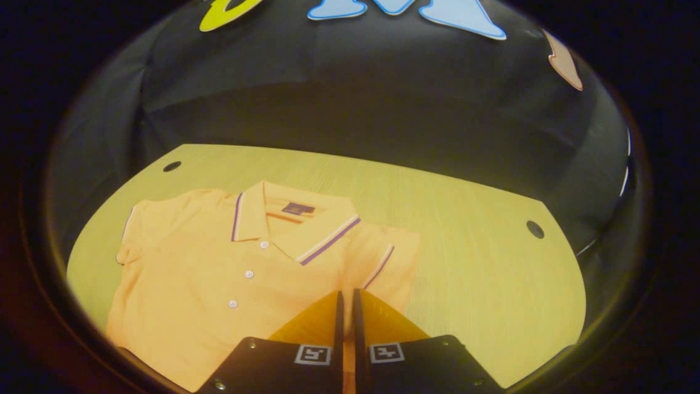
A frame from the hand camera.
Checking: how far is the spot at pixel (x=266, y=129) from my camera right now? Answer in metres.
That's 0.389 m.
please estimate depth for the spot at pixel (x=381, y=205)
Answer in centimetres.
Roughly 28.4 cm from the viewpoint.
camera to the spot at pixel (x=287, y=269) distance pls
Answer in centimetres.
It's roughly 17.9 cm from the lens.
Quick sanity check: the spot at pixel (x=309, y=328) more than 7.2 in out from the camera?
no
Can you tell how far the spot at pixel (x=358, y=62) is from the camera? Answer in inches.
The camera is 10.4 in from the spot at pixel (x=358, y=62).
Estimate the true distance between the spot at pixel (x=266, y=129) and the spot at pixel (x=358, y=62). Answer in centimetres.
~25.1 cm
